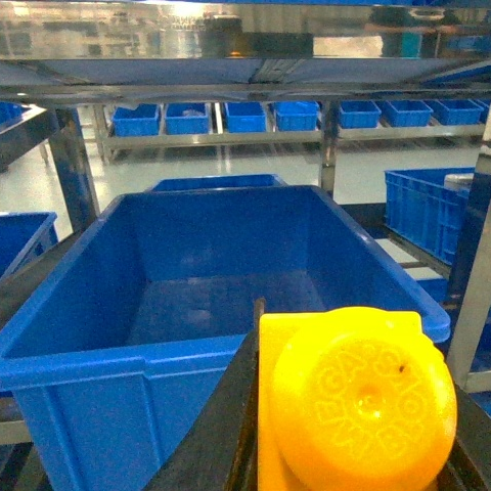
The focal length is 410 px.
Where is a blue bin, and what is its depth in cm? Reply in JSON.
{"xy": [112, 375], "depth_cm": 29.0}
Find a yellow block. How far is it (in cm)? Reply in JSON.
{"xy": [357, 403], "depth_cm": 6.3}
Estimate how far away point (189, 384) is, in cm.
30.2
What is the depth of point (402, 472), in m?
0.060
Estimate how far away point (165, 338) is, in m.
0.627
